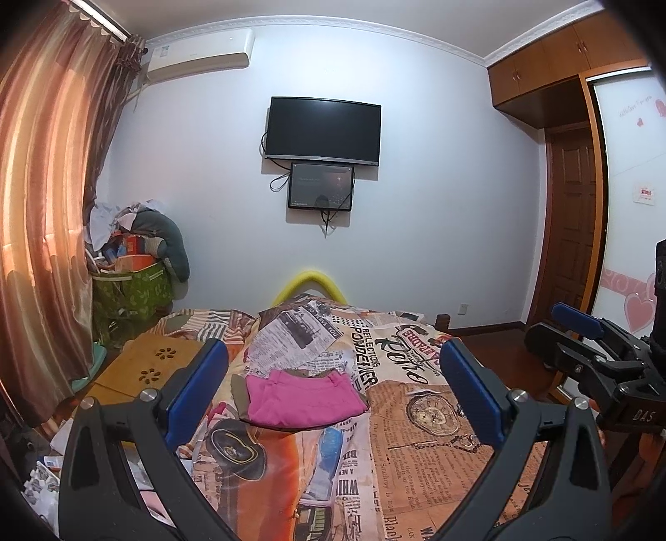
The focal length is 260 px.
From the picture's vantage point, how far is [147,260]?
4.210ft

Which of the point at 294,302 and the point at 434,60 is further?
the point at 434,60

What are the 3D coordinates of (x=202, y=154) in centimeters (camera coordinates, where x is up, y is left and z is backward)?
(78.1, 90.4, -145.8)

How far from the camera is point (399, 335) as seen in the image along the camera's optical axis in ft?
2.833

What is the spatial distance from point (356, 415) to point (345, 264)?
4.238 ft

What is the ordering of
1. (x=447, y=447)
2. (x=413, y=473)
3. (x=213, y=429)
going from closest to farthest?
(x=413, y=473)
(x=447, y=447)
(x=213, y=429)

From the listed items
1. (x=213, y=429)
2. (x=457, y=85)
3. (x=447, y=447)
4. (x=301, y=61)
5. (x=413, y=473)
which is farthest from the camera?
(x=457, y=85)

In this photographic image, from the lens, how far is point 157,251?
1.336 meters

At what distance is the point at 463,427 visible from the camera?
41.5 centimetres

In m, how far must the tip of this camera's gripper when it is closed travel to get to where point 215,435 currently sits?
0.452

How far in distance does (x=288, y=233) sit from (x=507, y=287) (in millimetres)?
1999

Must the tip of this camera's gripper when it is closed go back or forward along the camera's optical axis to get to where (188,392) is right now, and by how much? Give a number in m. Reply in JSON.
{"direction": "back", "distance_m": 0.055}

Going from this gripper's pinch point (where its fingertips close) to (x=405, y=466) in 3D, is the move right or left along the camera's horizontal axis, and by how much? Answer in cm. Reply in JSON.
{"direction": "right", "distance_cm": 11.5}

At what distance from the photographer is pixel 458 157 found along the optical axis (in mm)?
1667

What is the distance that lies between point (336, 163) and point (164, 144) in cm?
127.5

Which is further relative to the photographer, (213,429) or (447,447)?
(213,429)

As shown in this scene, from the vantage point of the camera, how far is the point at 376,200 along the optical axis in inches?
65.76

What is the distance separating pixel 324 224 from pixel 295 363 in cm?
109.4

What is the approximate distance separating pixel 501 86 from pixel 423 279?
1.843 meters

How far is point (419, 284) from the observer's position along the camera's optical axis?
1851 mm

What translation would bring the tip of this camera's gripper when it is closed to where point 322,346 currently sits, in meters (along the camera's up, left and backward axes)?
(-0.220, 0.036, -0.679)

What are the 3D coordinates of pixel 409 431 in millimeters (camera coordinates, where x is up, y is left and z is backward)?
(-324, -150, -417)

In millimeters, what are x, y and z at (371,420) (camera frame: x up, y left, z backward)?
(-302, -73, -439)

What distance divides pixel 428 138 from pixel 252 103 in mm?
1271

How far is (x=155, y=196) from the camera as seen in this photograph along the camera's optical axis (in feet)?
4.800

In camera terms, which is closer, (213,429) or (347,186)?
(213,429)

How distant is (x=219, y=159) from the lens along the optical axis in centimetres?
148.4
